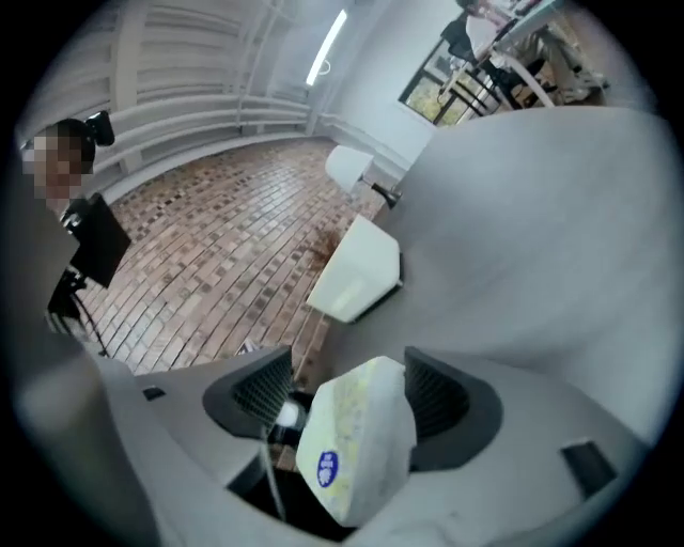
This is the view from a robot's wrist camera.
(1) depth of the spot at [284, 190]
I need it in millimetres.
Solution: About 1184 millimetres.
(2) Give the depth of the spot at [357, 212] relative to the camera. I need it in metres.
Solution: About 1.493 metres.
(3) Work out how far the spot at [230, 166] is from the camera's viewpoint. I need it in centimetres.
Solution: About 107.9 centimetres.
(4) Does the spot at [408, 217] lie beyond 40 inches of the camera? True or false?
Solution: False.
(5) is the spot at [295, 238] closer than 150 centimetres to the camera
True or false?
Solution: True.
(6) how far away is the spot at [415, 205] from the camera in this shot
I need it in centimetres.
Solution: About 44.8 centimetres.
